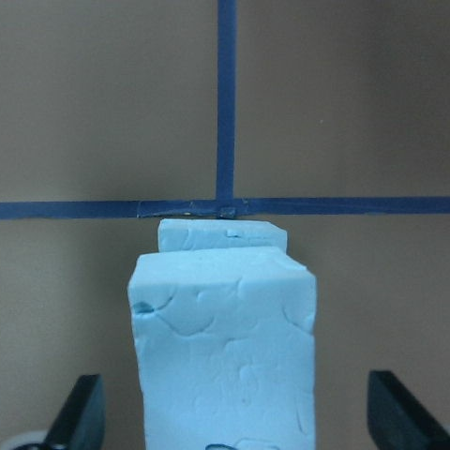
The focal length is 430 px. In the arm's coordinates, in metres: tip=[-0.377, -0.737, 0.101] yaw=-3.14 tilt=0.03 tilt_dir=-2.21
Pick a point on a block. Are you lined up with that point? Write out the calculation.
Block: at (224, 316)
Going straight down, the gripper lands at: (230, 373)
Error right in the image ≈ -0.002 m
Error up in the image ≈ 0.023 m
Image right, in the arm's axes = (cos(yaw), sin(yaw)) = (cos(-3.14), sin(-3.14)) = (-1.000, -0.002)
Image up, in the arm's axes = (-sin(yaw), cos(yaw)) = (0.002, -1.000)
Move = error right · image right + error up · image up = -0.002 · (-1.000, -0.002) + 0.023 · (0.002, -1.000) = (0.002, -0.023) m
New position = tip + move = (-0.377, -0.737) + (0.002, -0.023) = (-0.375, -0.760) m
Length of the move = √(0.002² + (-0.023)²) = 0.023 m
Lined up (within 0.02 m)? 0.023 ≥ 0.02, so no
